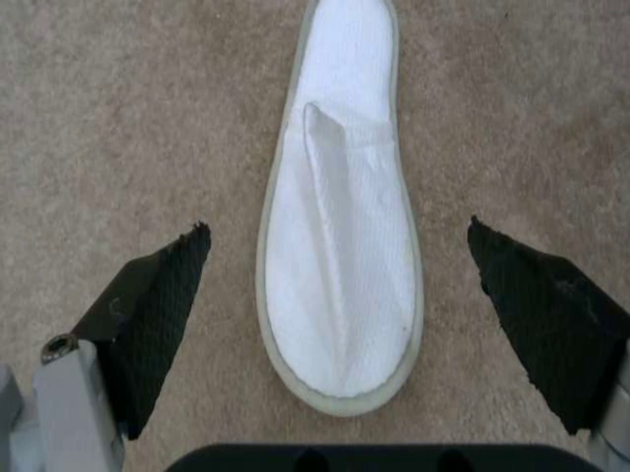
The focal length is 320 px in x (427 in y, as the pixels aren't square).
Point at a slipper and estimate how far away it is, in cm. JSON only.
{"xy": [340, 299], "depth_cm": 18.8}
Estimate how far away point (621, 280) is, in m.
0.235
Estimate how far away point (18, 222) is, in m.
0.233
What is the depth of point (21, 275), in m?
0.221
